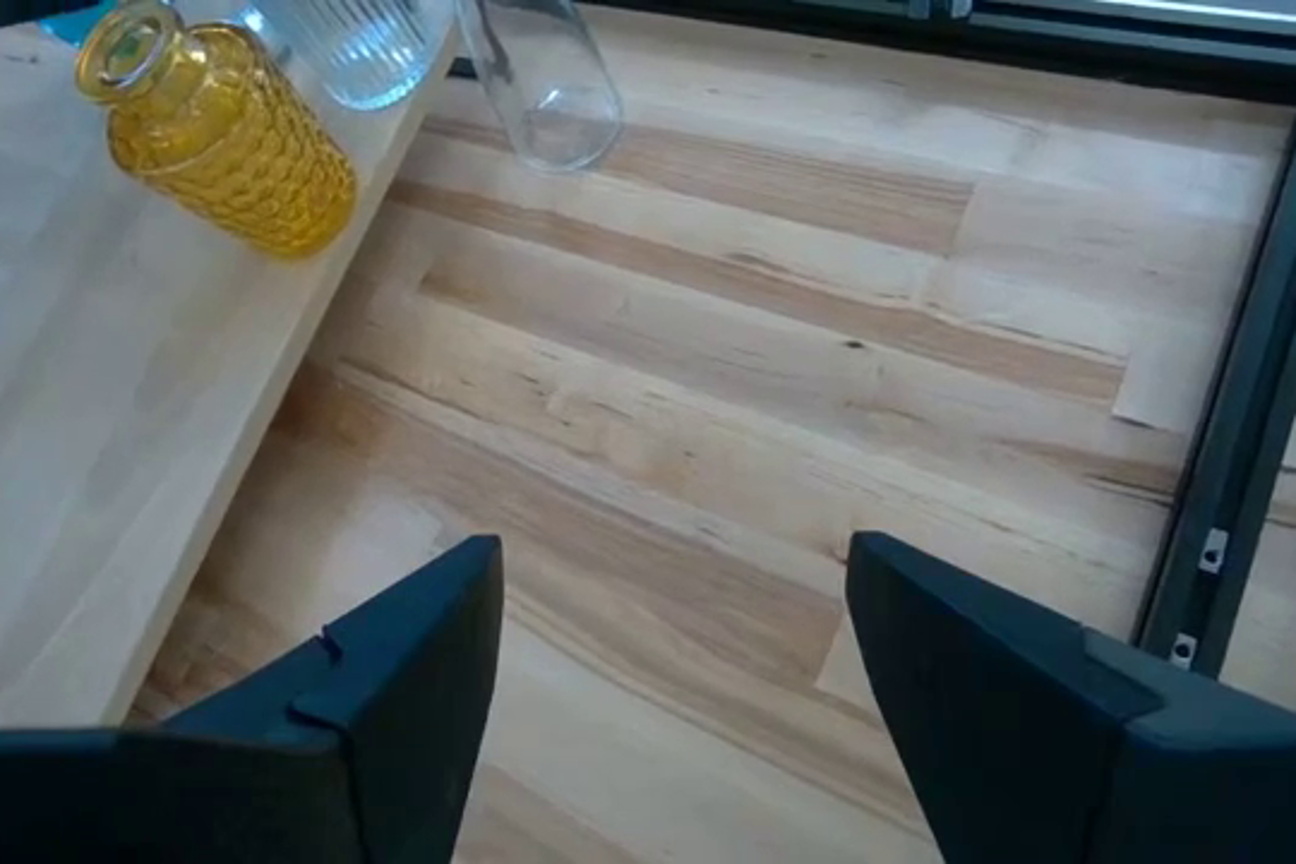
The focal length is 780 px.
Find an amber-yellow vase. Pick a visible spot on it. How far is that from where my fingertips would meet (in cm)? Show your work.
Where the fingertips would meet: at (688, 565), depth ≈ 10.9 cm
Amber-yellow vase: at (217, 135), depth ≈ 28.7 cm
Ahead = object depth − fingertip depth = 28.7 − 10.9 = 17.8 cm
Right of the fingertips ≈ -15.8 cm
Down from the fingertips ≈ -12.9 cm
Straight-line distance = √(ahead² + right² + down²) = √(17.8² + (-15.8)² + (-12.9)²) = 27.1 cm
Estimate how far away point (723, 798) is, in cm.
28.3
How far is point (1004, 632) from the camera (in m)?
0.073
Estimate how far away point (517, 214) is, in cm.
38.9
